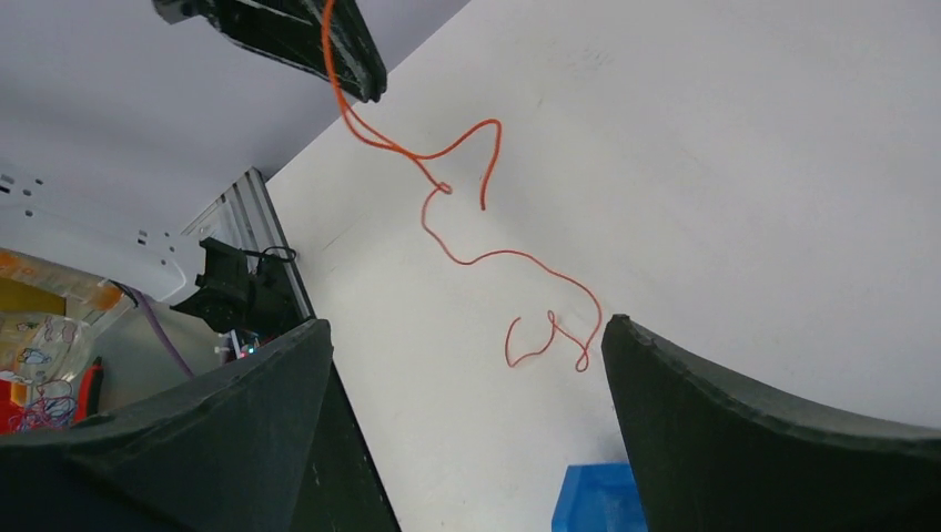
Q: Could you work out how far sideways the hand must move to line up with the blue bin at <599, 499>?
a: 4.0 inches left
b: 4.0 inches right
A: b: 4.0 inches right
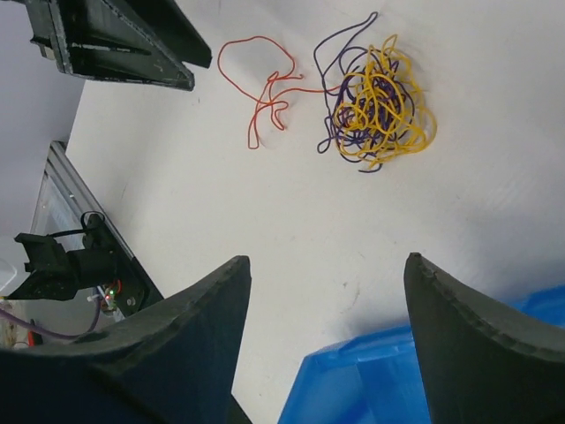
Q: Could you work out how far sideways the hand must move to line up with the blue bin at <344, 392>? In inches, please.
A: 0.6 inches right.
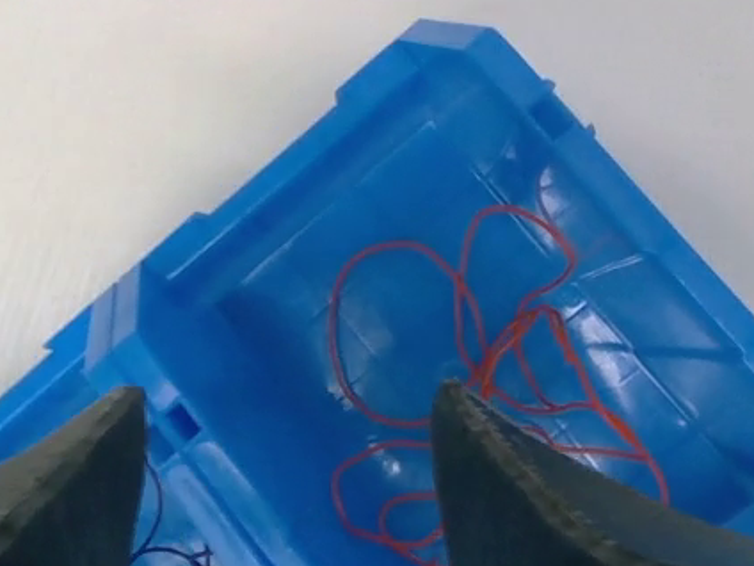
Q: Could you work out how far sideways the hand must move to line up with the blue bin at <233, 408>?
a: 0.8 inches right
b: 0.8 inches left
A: b: 0.8 inches left
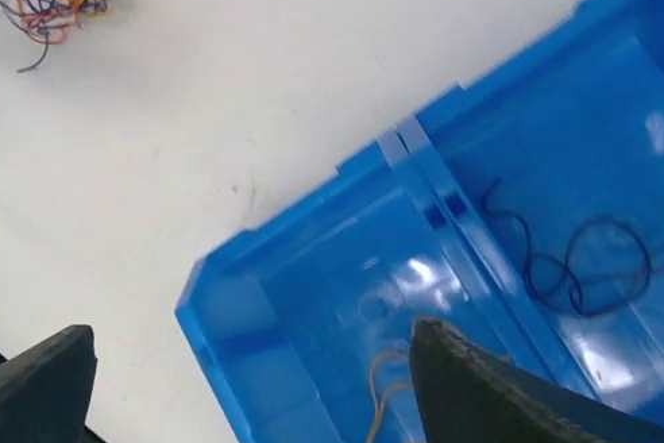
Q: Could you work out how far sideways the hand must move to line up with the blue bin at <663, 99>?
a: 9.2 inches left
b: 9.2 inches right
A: b: 9.2 inches right
